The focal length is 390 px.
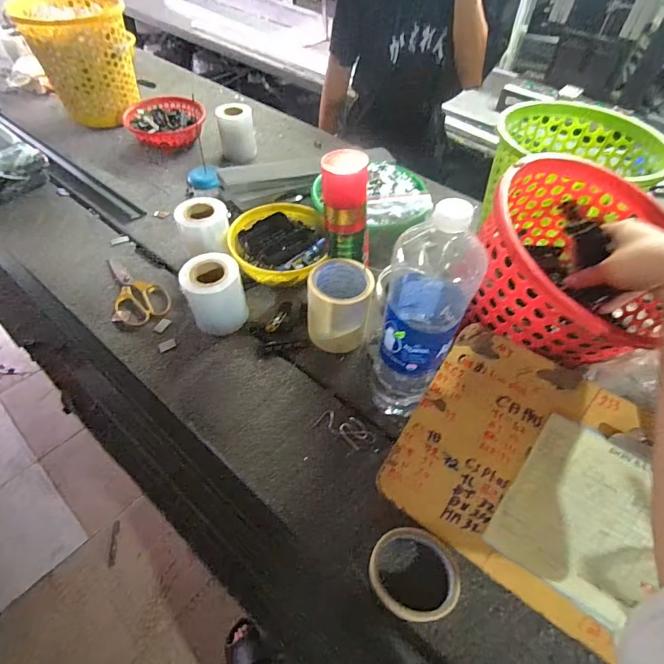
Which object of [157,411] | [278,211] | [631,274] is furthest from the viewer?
[278,211]

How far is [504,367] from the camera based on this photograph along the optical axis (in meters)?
0.44

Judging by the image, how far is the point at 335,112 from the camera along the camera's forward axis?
3.947 ft

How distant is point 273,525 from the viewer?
461mm

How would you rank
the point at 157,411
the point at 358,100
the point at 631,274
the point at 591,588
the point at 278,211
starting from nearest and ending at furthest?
the point at 631,274
the point at 591,588
the point at 157,411
the point at 278,211
the point at 358,100

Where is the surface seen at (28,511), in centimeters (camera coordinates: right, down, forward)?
(-104.3, 61.8, 134.0)

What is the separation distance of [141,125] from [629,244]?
1.02 metres

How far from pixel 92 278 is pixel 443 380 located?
0.62 metres

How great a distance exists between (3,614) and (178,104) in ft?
5.23

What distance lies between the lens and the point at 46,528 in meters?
1.32

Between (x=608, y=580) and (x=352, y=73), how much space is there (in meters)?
1.25

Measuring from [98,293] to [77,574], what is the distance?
1.12m

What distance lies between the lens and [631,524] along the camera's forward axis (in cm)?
38.1

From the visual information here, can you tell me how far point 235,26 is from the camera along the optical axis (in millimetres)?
1879

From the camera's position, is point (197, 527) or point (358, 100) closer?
point (197, 527)

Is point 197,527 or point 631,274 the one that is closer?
point 631,274

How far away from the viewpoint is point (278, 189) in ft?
2.71

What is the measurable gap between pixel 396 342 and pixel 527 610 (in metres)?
0.31

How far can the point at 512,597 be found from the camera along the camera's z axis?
1.376 feet

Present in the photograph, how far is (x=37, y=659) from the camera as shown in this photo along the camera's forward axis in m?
1.15

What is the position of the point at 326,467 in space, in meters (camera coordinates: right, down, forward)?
(-0.007, 0.175, 0.502)

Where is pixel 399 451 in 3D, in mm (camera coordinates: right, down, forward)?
(82, 144, 472)

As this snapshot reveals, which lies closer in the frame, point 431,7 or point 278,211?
point 278,211
